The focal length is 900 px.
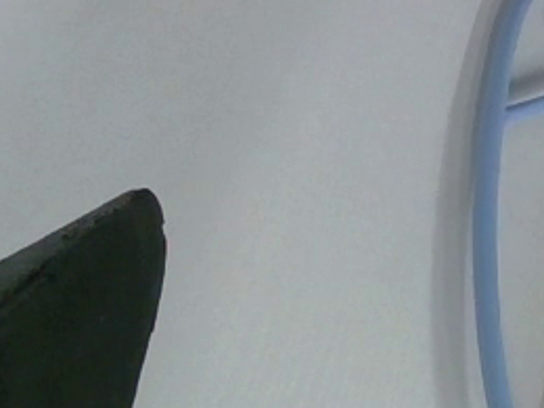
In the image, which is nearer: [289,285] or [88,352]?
[88,352]

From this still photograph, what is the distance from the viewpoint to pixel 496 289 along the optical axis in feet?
1.019

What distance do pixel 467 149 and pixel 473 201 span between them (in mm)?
19

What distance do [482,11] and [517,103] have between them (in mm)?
37

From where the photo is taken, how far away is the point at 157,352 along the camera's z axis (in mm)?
292

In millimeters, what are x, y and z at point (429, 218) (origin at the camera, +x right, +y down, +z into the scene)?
(55, 5, 311)

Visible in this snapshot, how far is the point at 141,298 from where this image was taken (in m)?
0.145

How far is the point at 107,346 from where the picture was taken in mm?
132

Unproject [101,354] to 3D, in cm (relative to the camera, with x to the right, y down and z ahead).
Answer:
(-2.2, 2.0, 13.0)

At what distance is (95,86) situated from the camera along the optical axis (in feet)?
0.960

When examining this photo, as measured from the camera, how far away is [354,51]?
309 mm

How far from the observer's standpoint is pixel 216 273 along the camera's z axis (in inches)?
11.66

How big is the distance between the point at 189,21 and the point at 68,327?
0.196 meters

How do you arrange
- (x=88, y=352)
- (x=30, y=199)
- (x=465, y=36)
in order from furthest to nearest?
(x=465, y=36)
(x=30, y=199)
(x=88, y=352)

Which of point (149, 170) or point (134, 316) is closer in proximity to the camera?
point (134, 316)

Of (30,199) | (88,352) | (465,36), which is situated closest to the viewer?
(88,352)

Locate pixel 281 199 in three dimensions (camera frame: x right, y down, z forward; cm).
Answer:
(0.4, -0.2, 30.1)

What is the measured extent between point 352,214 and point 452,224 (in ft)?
0.120

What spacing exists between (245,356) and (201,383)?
0.050ft

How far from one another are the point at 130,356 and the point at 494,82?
0.211m

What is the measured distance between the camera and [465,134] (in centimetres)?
31.5

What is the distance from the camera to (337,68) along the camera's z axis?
0.308 metres
